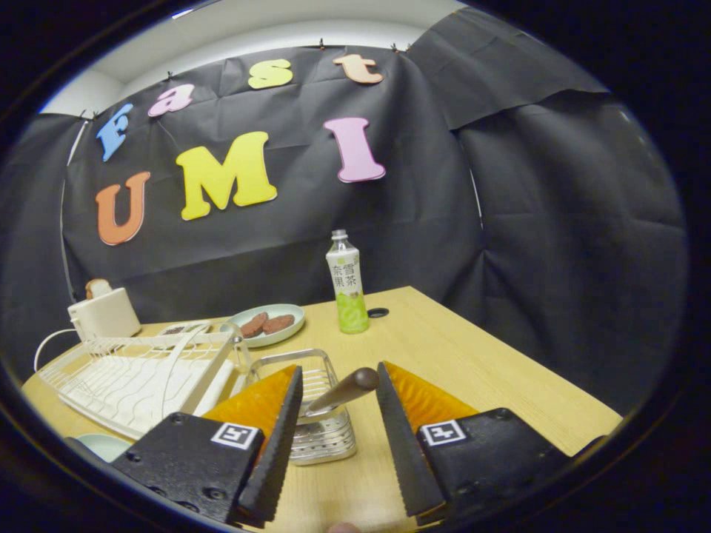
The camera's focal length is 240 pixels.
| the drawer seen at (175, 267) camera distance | not visible |
| d(the spot at (303, 206), the spot at (295, 325)) | 18 inches |
| camera range to the spot at (473, 174) | 29 inches |
| the pale wood-grain table seen at (486, 370) depth value | 10 inches |
